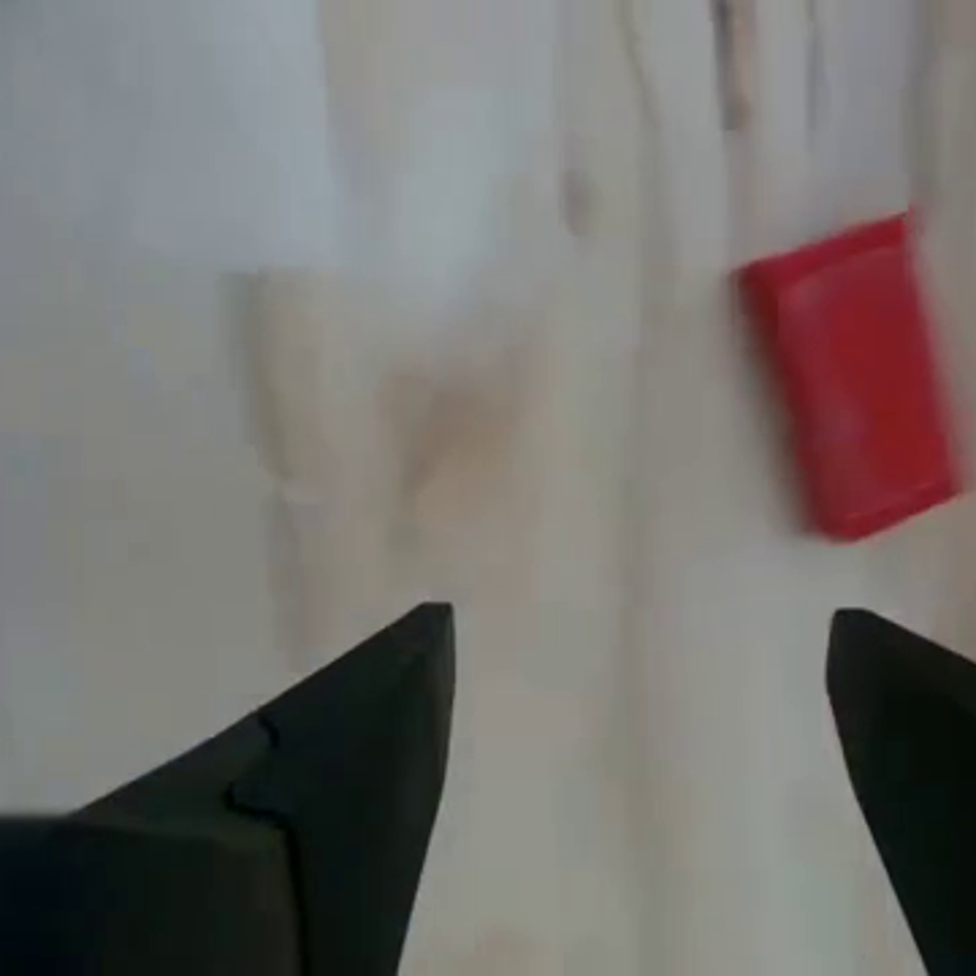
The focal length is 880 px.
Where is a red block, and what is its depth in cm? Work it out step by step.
Location: (858, 375)
Edge pixels: (819, 239), (899, 520)
Size in pixels = sqrt((899 - 819)^2 + (520 - 239)^2) = 292 px
True size ≈ 6.1 cm
Distance = focal length * true size / size in pixels = 880 * 6.1 / 292 = 18.4 cm
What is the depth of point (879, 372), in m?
0.181
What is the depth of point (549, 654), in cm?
18.4
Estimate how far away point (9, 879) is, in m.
0.035
